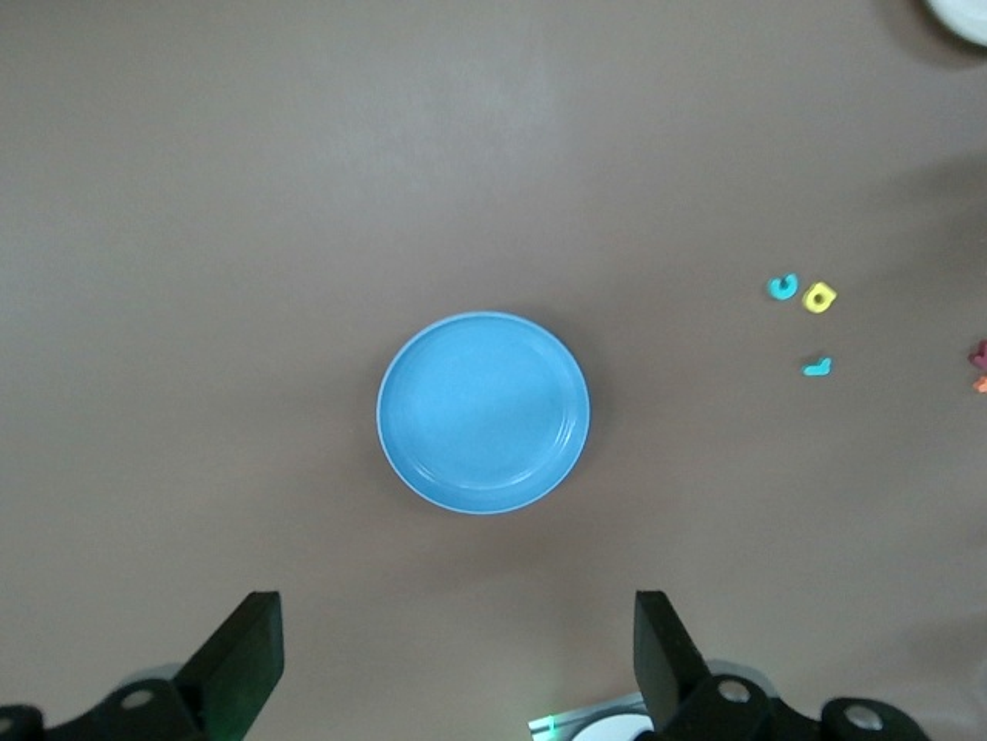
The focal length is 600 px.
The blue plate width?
Around 19.7cm

